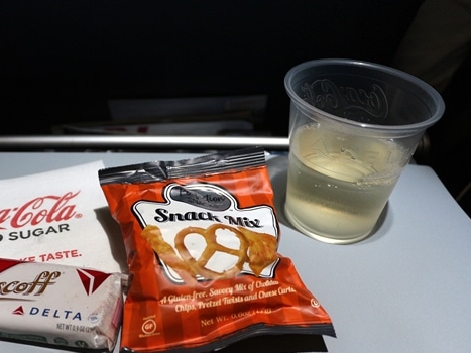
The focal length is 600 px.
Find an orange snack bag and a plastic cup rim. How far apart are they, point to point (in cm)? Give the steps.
Orange snack bag: at (206, 255), depth: about 30.4 cm
Plastic cup rim: at (365, 125), depth: about 29.8 cm
Offset across the image: about 10.2 cm
Depth offset = 30.4 - 29.8 = 0.6 cm
Distance = sqrt(offset across the image^2 + depth offset^2) = sqrt(10.2^2 + 0.6^2) = 10.2 cm
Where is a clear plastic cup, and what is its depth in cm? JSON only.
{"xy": [351, 142], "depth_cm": 32.4}
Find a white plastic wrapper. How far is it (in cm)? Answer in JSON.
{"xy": [23, 301], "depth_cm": 29.2}
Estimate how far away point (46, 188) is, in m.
0.38
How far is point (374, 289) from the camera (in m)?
0.33
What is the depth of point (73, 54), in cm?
48.6
